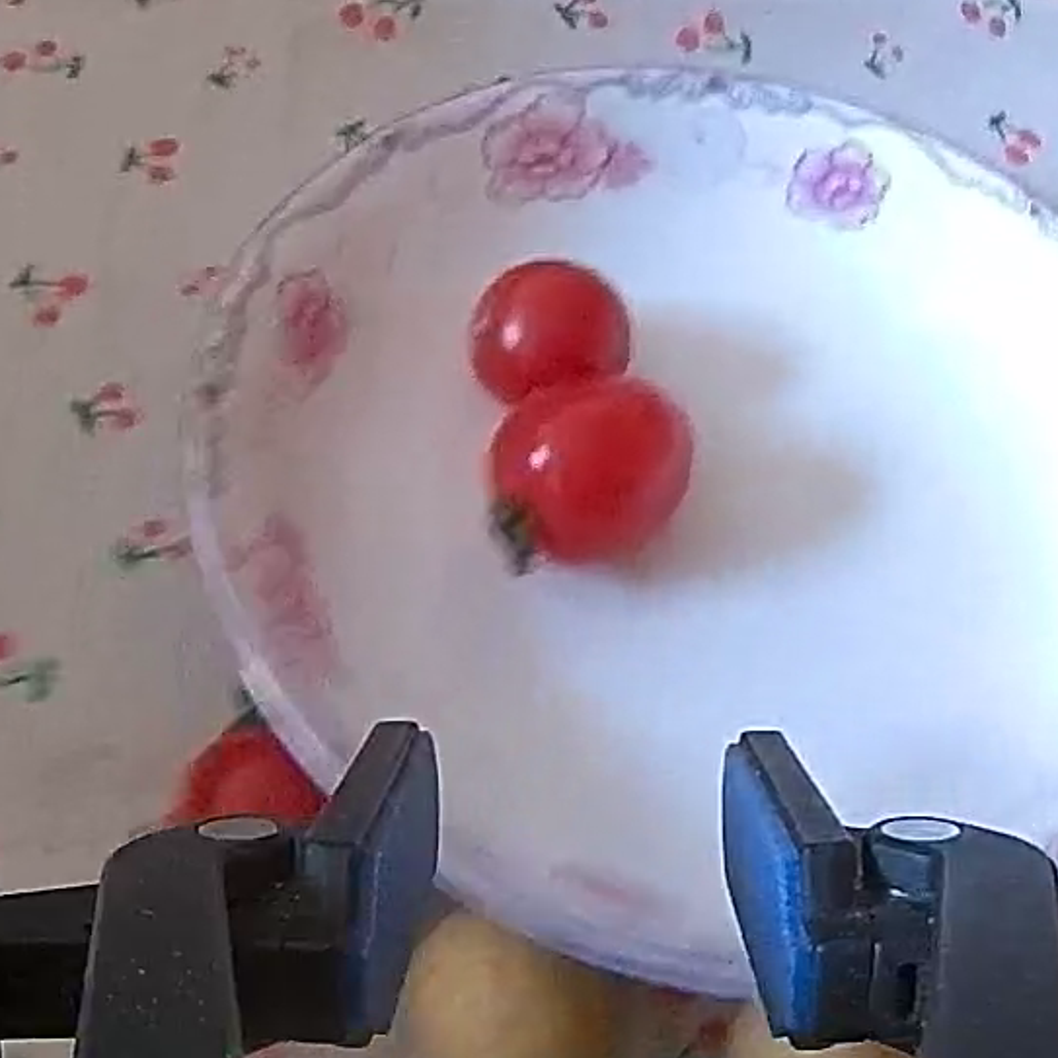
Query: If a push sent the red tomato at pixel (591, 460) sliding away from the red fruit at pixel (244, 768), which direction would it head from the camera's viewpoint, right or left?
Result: right
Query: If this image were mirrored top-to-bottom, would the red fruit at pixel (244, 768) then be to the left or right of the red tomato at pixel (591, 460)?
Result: left
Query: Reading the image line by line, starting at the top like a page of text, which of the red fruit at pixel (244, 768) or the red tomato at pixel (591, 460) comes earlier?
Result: the red tomato
